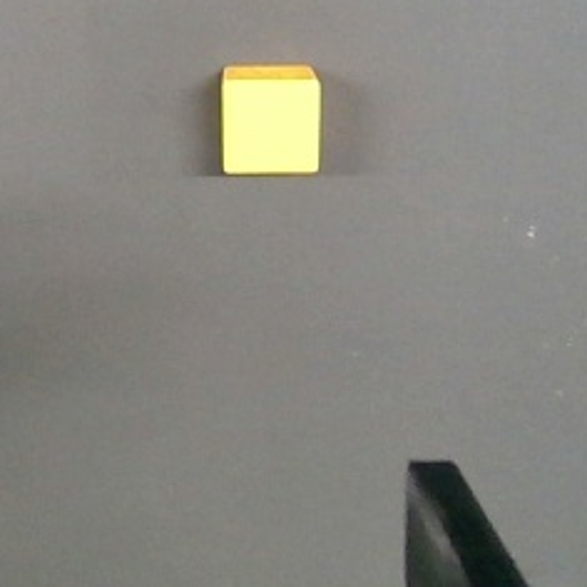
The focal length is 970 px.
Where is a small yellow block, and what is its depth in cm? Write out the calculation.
Position in the image: (269, 100)
Opposite edges: (222, 119), (319, 119)
Size in the image = 319 − 222 = 97 px
Real size ≈ 5.0 cm
Distance = focal length × real size / size in the image = 970 × 5.0 / 97 = 50.0 cm
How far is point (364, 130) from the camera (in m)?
0.55
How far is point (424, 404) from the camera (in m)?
0.59
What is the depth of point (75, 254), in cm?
57.9
